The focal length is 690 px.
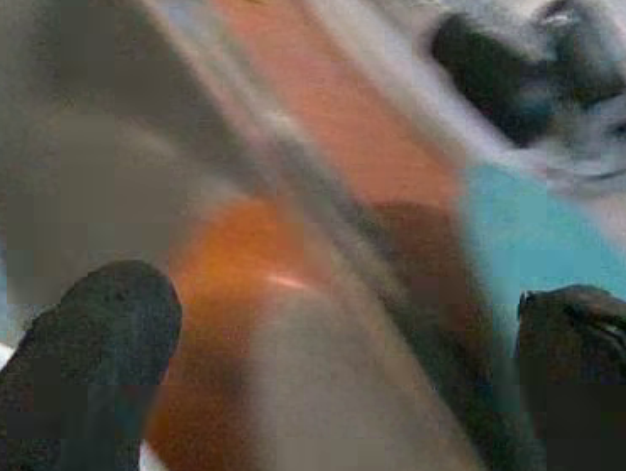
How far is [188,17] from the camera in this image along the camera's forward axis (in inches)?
10.01

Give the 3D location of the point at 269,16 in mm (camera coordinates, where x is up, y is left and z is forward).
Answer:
(106, 22, 331)

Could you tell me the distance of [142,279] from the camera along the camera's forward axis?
3.79 inches

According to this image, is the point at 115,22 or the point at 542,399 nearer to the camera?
the point at 542,399

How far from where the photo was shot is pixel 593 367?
0.268ft

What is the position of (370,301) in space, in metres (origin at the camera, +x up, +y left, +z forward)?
(-0.020, -0.017, 0.204)

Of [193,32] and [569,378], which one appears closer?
[569,378]

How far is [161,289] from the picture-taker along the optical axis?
0.324ft

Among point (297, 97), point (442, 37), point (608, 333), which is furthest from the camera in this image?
point (442, 37)

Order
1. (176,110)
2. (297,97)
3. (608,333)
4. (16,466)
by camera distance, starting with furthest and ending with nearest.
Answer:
(297,97) → (176,110) → (608,333) → (16,466)

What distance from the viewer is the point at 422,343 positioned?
0.199 m

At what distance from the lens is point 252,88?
254 millimetres

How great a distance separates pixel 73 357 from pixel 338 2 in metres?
0.325

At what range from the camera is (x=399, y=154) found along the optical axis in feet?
1.044

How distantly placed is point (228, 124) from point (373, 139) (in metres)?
0.098

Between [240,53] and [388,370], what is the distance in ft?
0.460

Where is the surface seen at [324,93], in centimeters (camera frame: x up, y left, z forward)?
(6.3, -0.5, 30.7)

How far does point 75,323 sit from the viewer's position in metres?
0.079

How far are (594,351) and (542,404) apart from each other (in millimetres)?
15

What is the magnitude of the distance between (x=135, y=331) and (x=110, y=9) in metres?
0.195

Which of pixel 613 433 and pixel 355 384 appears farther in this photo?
pixel 355 384

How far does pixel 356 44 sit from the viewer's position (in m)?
0.350

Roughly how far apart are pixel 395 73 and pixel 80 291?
0.916 ft
